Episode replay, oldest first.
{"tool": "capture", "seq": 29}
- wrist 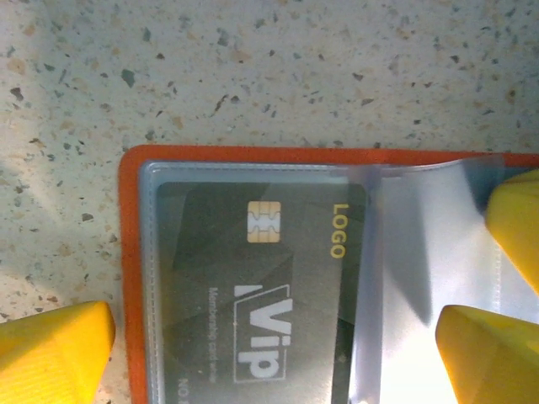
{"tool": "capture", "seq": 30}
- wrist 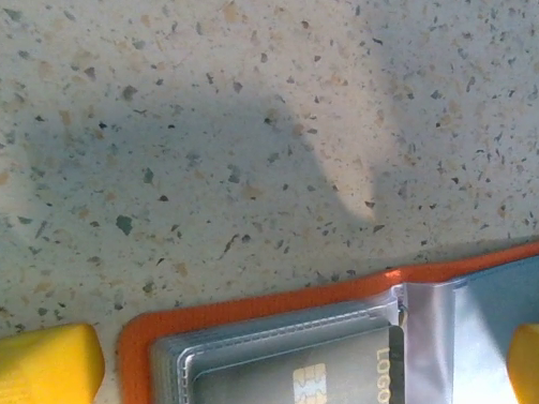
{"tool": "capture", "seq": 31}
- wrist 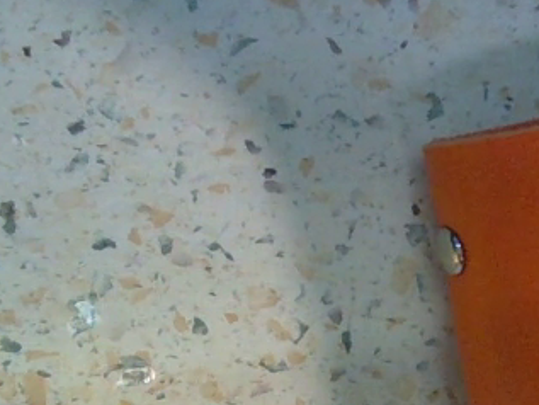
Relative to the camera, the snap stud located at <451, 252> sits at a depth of 3.2 inches.
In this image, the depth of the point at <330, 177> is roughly 3.6 inches.
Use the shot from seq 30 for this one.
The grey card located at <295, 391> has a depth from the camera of 4.0 inches.
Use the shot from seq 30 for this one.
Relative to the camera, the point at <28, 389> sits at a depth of 3.0 inches.
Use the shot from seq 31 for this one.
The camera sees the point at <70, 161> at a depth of 3.6 inches.
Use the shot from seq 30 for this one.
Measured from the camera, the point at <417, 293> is 4.8 inches away.
